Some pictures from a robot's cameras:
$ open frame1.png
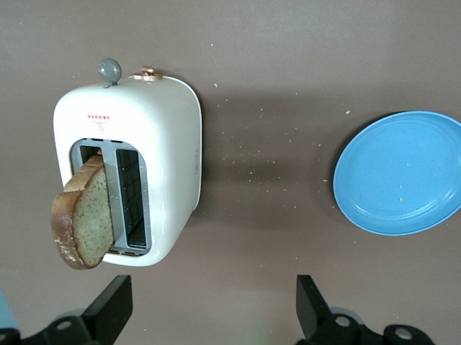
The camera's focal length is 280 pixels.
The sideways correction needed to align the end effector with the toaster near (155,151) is 0.070 m left.
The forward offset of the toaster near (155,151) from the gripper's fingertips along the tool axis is 0.132 m.
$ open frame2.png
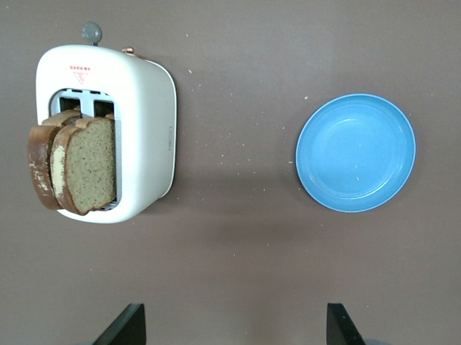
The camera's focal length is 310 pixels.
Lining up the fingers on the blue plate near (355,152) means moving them 0.178 m right and 0.101 m up.
